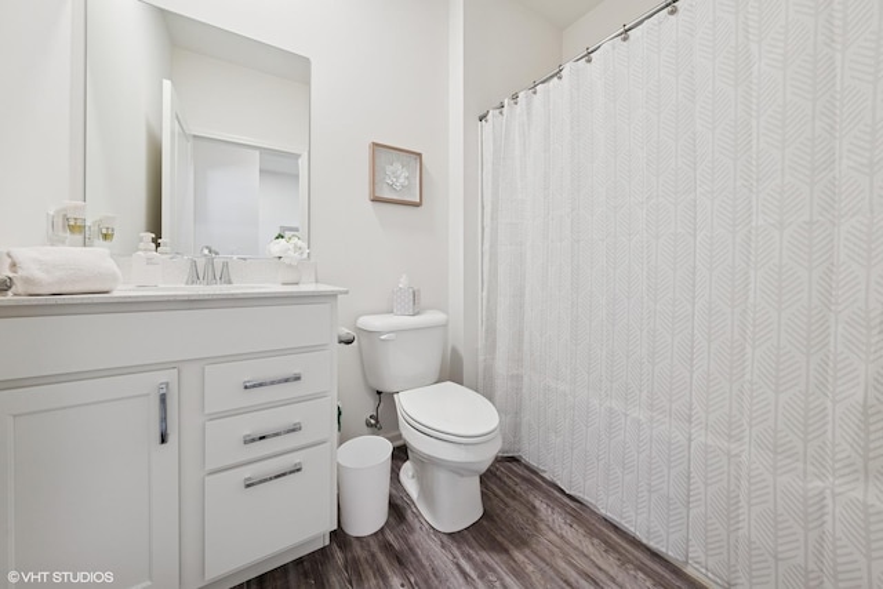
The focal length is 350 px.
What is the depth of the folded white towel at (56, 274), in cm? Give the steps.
Edges: (5, 272), (120, 272)
True size ~ 27.0 cm
Size in pixels = 120 - 5 = 115 px
Distance = focal length * true size / size in pixels = 350 * 27.0 / 115 = 82.2 cm
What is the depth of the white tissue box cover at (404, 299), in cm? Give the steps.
Edges: (407, 286), (407, 315)
True size ~ 14.2 cm
Size in pixels = 315 - 286 = 29 px
Distance = focal length * true size / size in pixels = 350 * 14.2 / 29 = 171.4 cm
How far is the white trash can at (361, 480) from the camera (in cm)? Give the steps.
Edges: (364, 435), (364, 537)
True size ~ 37.2 cm
Size in pixels = 537 - 435 = 102 px
Distance = focal length * true size / size in pixels = 350 * 37.2 / 102 = 127.6 cm
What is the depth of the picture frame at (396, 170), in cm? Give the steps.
Edges: (396, 146), (396, 204)
True size ~ 29.4 cm
Size in pixels = 204 - 146 = 58 px
Distance = focal length * true size / size in pixels = 350 * 29.4 / 58 = 177.4 cm
